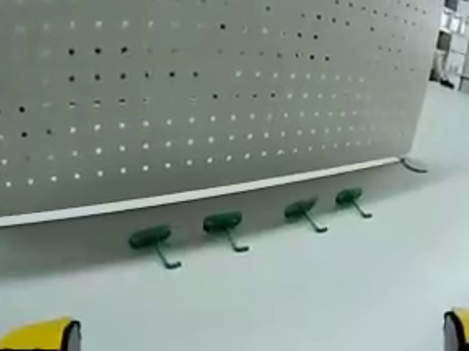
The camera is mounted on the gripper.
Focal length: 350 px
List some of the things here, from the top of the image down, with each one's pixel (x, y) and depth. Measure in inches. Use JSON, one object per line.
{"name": "green hook", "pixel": [299, 210], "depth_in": 16.4}
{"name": "green hook", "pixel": [218, 223], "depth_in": 14.3}
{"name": "green hook", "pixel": [154, 238], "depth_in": 13.0}

